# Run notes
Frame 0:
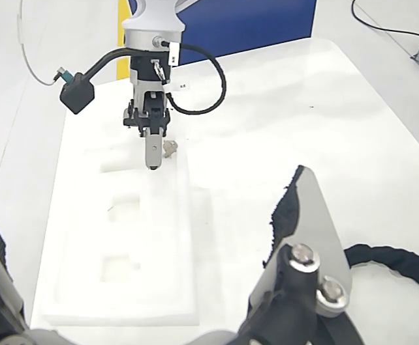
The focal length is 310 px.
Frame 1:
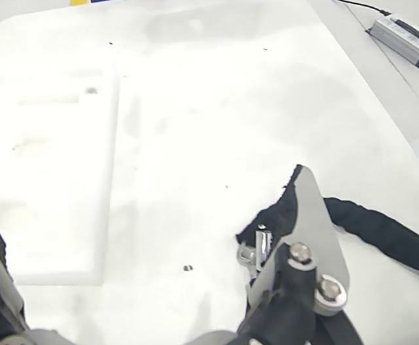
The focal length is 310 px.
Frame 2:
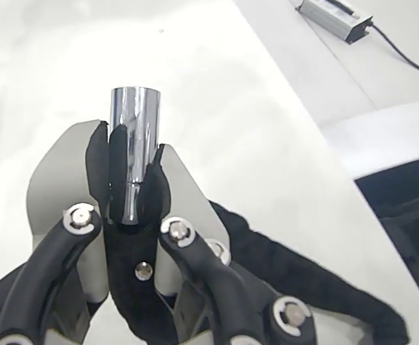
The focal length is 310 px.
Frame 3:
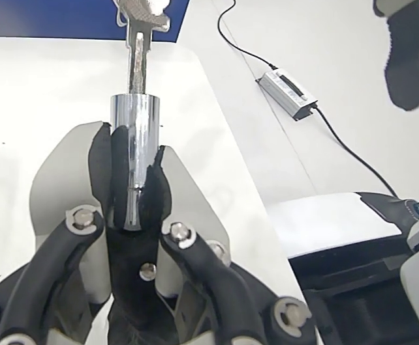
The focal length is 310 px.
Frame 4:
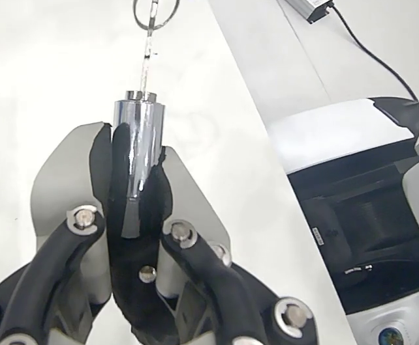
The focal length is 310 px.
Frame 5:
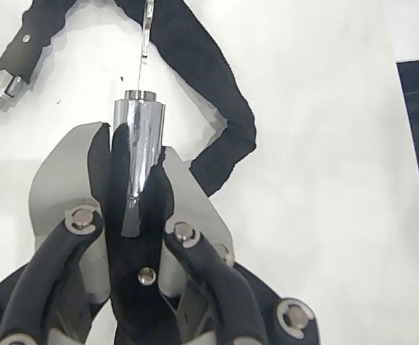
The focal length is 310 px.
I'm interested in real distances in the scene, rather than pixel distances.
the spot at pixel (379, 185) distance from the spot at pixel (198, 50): 0.18 metres
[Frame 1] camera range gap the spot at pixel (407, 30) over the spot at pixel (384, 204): 1.07 metres
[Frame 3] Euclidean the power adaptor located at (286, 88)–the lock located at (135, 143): 1.58 metres
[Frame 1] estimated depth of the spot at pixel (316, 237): 0.10 metres
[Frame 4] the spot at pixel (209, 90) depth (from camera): 0.45 metres
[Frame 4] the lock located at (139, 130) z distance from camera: 0.10 metres
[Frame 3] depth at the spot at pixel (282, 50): 1.89 metres
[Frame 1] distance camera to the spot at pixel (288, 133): 0.43 metres
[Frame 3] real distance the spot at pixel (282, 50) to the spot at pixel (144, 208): 1.97 metres
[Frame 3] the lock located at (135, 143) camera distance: 0.10 metres
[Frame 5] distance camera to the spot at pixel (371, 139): 0.28 metres
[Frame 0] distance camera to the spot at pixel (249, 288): 0.42 metres
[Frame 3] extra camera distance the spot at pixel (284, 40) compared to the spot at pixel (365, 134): 0.26 metres
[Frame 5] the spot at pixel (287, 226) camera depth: 0.25 metres
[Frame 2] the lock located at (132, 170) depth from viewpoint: 0.11 metres
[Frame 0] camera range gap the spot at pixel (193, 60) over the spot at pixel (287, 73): 0.12 metres
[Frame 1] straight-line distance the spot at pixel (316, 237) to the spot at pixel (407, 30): 1.69 metres
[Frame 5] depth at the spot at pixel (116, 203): 0.10 metres
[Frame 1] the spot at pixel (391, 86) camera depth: 1.36 metres
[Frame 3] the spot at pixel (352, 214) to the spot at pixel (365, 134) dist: 0.96 metres
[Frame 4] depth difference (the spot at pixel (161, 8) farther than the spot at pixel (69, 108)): 0.09 metres
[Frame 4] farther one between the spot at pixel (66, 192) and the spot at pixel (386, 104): The spot at pixel (386, 104)
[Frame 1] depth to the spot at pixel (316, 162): 0.41 metres
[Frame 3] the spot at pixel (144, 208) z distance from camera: 0.11 metres
